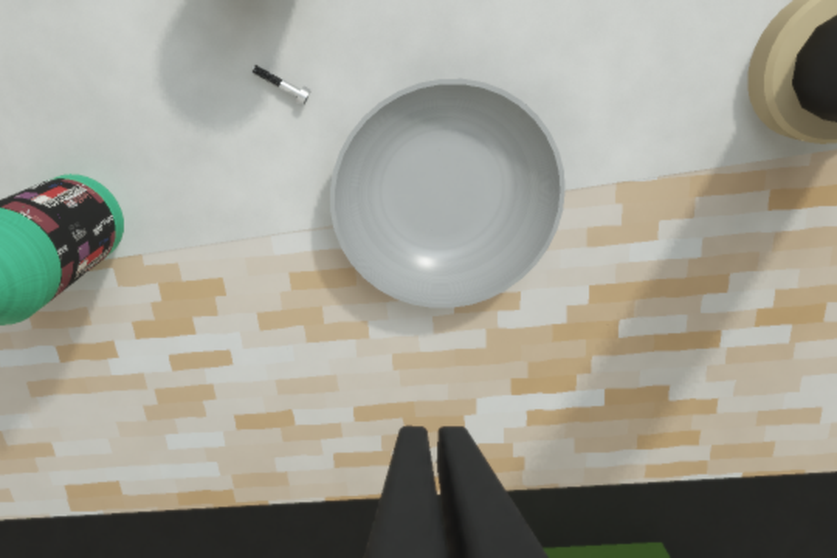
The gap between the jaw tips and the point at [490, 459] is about forty centimetres.
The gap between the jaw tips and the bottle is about twenty-eight centimetres.
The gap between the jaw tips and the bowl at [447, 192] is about thirty-one centimetres.
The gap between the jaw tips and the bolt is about thirty-one centimetres.
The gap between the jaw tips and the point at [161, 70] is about thirty-five centimetres.
